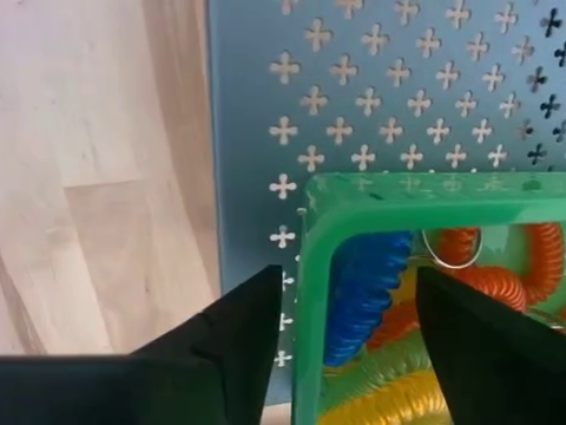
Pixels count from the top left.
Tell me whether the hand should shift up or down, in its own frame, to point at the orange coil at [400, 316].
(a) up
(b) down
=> b
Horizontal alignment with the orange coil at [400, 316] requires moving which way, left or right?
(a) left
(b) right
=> b
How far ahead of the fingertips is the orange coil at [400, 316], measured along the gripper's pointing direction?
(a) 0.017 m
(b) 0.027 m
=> b
